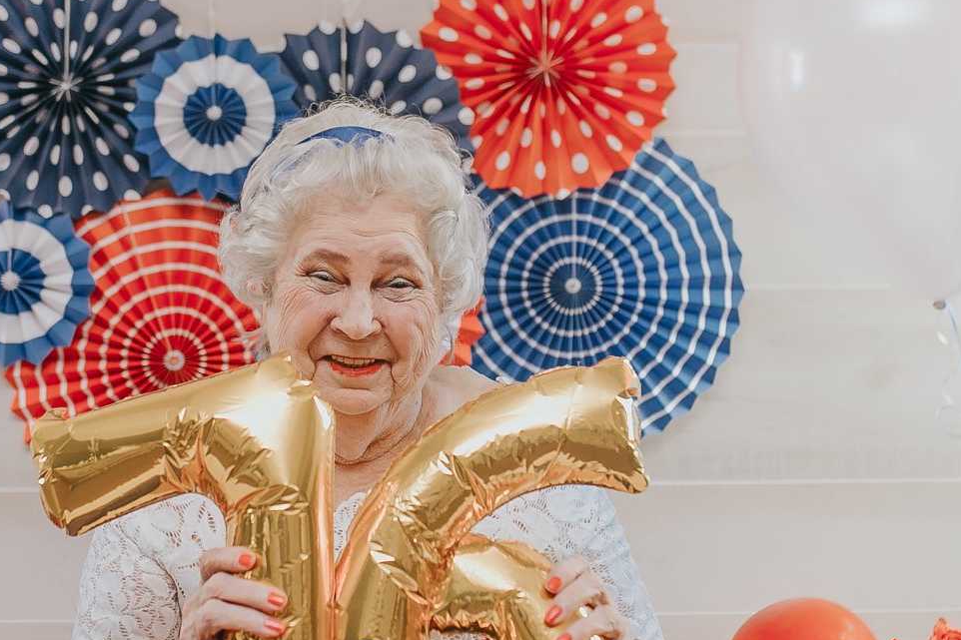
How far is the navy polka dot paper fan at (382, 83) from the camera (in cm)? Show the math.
Endpoints: (281, 59), (467, 110)
Physical size ≈ 28.4 cm
Size in pixels = sqrt((467 - 281)^2 + (110 - 59)^2) = 193 px
Focal length ≈ 1500 px
Distance from the camera = focal length * physical size / size in pixels = 1500 * 28.4 / 193 = 220.7 cm
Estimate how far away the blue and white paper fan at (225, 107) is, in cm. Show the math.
Endpoints: (132, 111), (298, 111)
Physical size ≈ 24.0 cm
Size in pixels = 298 - 132 = 166 px
Distance from the camera = focal length * physical size / size in pixels = 1500 * 24.0 / 166 = 216.9 cm
